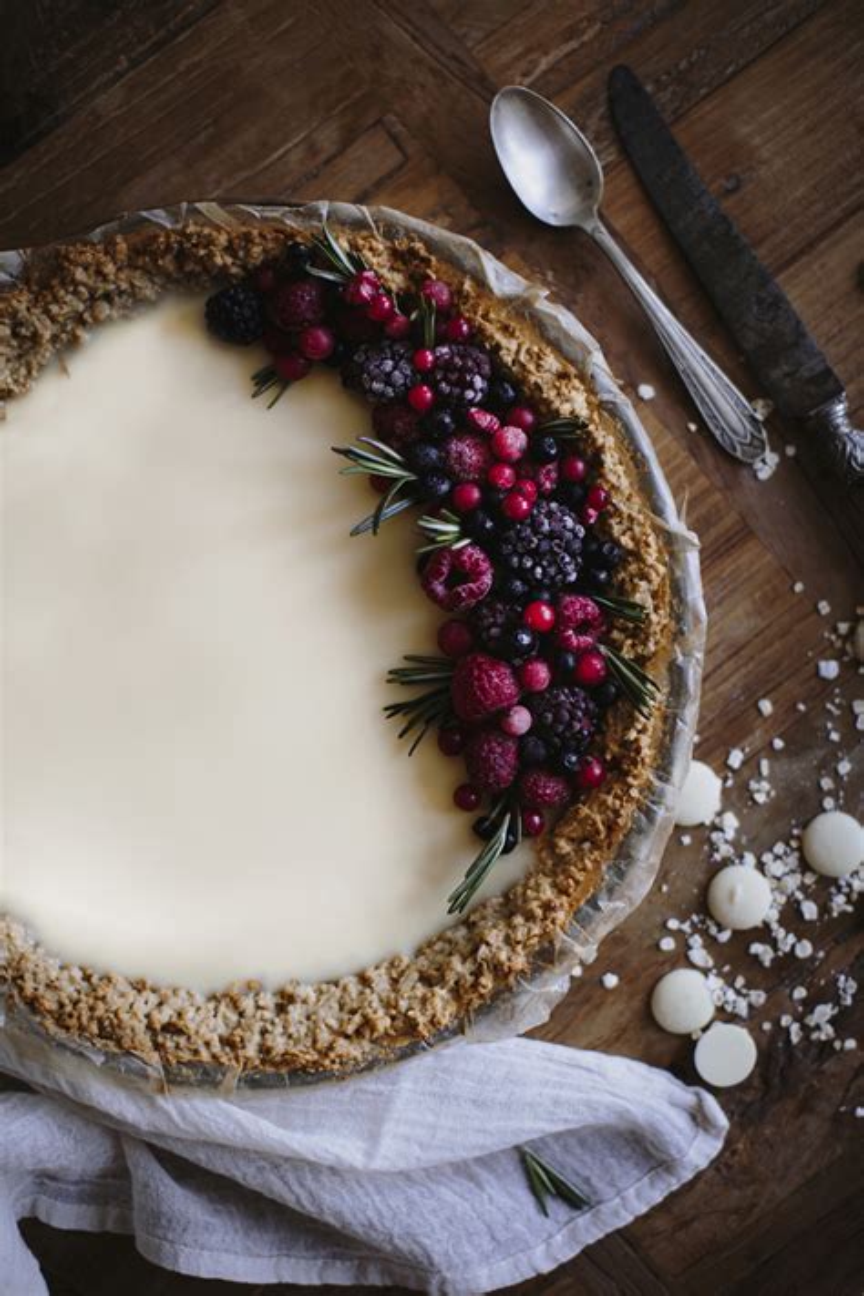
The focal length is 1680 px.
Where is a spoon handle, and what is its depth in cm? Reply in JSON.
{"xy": [693, 363], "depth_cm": 54.4}
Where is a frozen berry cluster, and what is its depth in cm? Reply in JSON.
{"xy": [485, 509], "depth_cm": 50.1}
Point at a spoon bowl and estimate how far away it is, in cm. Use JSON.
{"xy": [545, 159], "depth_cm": 54.4}
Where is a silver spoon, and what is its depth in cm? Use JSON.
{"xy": [575, 203], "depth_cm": 54.7}
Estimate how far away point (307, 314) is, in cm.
49.9
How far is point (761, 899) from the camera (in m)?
0.553
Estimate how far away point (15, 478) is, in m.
0.522
